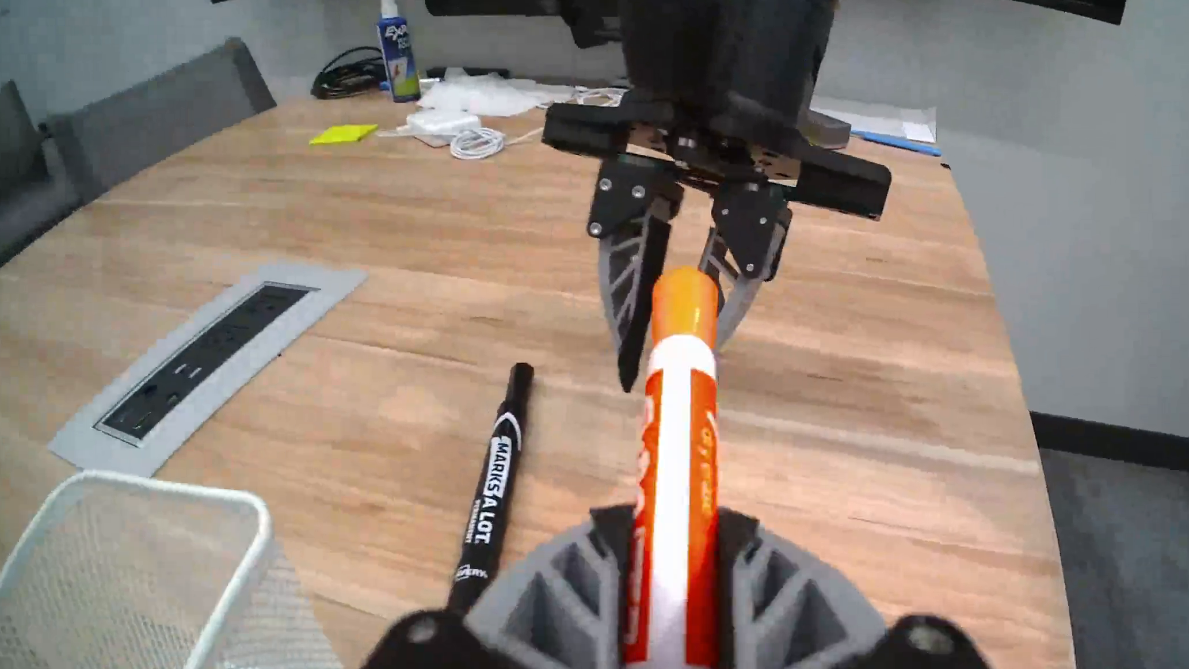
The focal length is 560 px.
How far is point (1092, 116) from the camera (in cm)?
87.5
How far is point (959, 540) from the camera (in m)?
0.27
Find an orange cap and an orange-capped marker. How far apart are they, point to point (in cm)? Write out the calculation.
Orange cap: at (684, 298), depth ~ 14.5 cm
Orange-capped marker: at (669, 651), depth ~ 8.8 cm
Offset in the image plane ~ 6.4 cm
Depth offset = 14.5 - 8.8 = 5.7 cm
Total distance = sqrt(offset in the image plane**2 + depth offset**2) = sqrt(6.4**2 + 5.7**2) = 8.6 cm
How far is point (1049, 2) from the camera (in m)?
0.68
